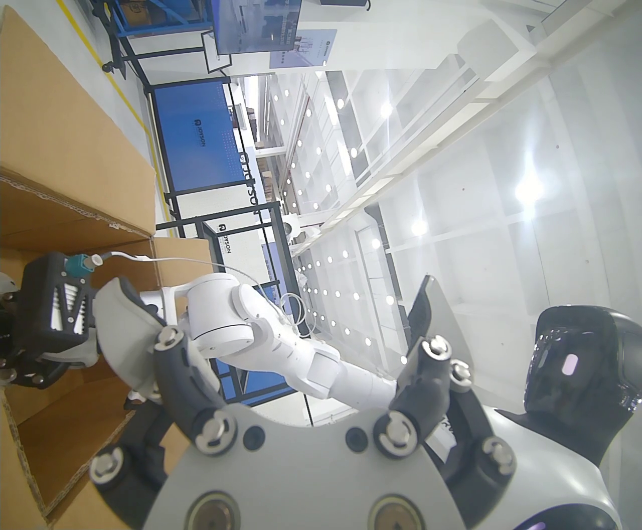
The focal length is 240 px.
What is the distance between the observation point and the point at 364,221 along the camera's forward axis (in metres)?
5.664

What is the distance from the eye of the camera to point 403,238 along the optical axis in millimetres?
4997

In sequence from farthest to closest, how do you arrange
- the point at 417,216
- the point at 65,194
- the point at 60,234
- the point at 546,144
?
1. the point at 417,216
2. the point at 546,144
3. the point at 60,234
4. the point at 65,194

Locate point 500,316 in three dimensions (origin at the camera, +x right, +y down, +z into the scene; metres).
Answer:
(3.138, 0.766, 3.745)

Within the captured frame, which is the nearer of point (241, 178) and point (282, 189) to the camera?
point (241, 178)

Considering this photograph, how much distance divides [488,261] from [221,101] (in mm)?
4677

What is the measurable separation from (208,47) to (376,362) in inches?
259.02

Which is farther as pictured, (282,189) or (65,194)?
(282,189)

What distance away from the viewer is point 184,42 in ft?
8.528

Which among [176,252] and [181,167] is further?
[181,167]

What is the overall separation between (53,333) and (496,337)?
5.071 metres

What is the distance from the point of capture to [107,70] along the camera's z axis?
6.459ft

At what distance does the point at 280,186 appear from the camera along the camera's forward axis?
6.252m

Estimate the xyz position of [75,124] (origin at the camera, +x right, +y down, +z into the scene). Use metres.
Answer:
(-0.224, -0.141, 0.212)

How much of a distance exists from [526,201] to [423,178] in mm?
1841

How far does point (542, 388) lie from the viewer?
394 millimetres

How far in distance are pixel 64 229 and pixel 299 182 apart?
6454 mm

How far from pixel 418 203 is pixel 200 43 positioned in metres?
4.236

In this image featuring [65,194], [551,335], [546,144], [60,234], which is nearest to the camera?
[65,194]

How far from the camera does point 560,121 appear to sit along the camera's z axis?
8.478 feet

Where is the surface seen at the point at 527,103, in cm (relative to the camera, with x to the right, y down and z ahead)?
(287.3, -215.2, 284.3)

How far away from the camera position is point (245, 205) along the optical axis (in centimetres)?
323.7

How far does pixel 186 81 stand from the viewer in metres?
3.160
